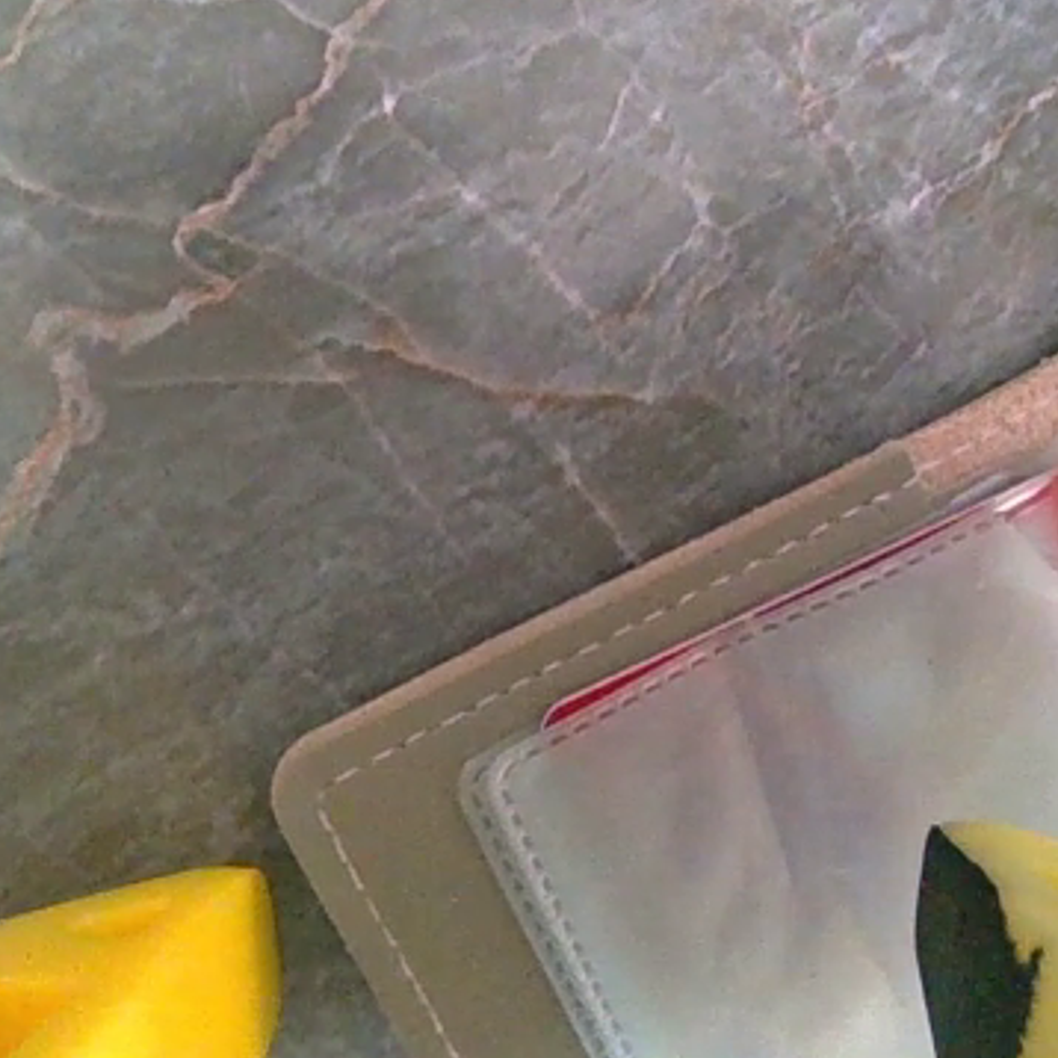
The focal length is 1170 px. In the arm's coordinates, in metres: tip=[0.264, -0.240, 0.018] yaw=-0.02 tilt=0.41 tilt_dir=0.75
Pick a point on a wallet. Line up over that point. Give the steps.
Wallet: pixel (595, 837)
Where the gripper would land: (587, 878)
Gap right in the picture ≈ 0.000 m
Gap up in the picture ≈ 0.004 m
Picture right, in the arm's axes = (cos(yaw), sin(yaw)) = (cos(-0.02), sin(-0.02)) = (1.000, -0.020)
Picture up, in the arm's axes = (-sin(yaw), cos(yaw)) = (0.020, 1.000)
Move = gap right × picture right + gap up × picture up = 0.000 × (1.000, -0.020) + 0.004 × (0.020, 1.000) = (0.000, 0.004) m
Goal = tip + move = (0.264, -0.240) + (0.000, 0.004) = (0.264, -0.236) m
Length of the move = √(0.000² + 0.004²) = 0.004 m
Already lined up (within 0.02 m)? 0.004 < 0.02, so yes
